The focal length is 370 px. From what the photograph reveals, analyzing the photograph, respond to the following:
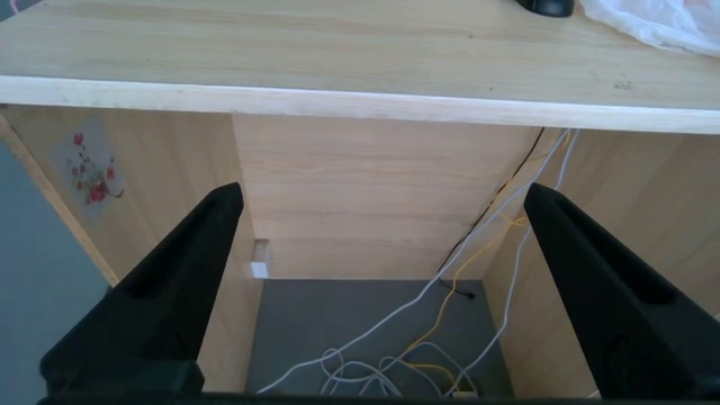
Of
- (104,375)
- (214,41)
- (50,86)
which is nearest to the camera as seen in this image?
(104,375)

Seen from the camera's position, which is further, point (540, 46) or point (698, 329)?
point (540, 46)

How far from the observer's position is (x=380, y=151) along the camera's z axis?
2.700ft

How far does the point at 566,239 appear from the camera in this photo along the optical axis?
0.109 m

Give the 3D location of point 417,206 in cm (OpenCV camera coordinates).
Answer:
(16.4, -2.5, 96.3)

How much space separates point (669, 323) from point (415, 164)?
79.5 centimetres

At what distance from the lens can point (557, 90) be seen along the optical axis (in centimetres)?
26.2

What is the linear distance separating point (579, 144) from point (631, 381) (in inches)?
31.69

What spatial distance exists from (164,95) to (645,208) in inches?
28.30

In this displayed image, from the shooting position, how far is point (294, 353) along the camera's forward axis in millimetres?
1043

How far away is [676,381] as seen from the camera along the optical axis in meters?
0.071

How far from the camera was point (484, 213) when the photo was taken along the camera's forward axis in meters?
0.994

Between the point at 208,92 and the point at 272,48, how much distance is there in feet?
0.218

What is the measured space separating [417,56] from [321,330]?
0.929m

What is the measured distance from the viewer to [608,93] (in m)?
0.264

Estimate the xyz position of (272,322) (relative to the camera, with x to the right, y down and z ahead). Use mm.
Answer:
(-238, 308, 1089)

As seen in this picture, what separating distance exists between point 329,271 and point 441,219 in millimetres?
394

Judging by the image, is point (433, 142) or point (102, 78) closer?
point (102, 78)

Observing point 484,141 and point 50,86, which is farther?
point 484,141

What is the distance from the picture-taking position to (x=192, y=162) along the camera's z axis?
1.815 feet

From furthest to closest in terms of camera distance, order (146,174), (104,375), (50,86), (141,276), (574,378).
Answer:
(574,378) → (146,174) → (50,86) → (141,276) → (104,375)

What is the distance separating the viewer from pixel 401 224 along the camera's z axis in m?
1.016

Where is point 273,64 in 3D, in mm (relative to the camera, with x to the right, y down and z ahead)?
(-57, -107, 261)
